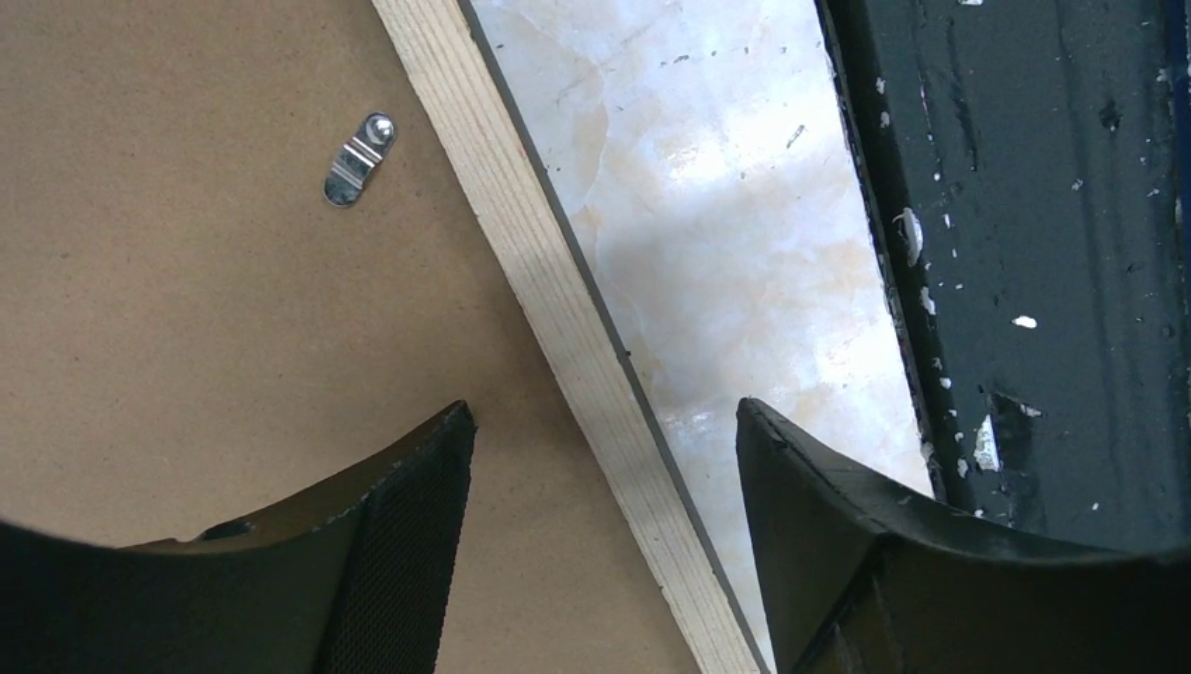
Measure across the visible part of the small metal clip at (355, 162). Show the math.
Physical size ≈ 2.3 cm
Edge pixels: (330, 203), (386, 115)
Size in the image = √((386 − 330)² + (203 − 115)²) = 104 px
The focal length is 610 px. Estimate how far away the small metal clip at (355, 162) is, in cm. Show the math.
Depth = focal length × physical size / size in the image = 610 × 2.3 / 104 = 13.5 cm
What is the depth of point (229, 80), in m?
0.128
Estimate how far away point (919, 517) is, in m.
0.079
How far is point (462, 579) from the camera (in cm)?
17.6
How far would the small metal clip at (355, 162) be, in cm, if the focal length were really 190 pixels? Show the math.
Depth = focal length × physical size / size in the image = 190 × 2.3 / 104 = 4.2 cm
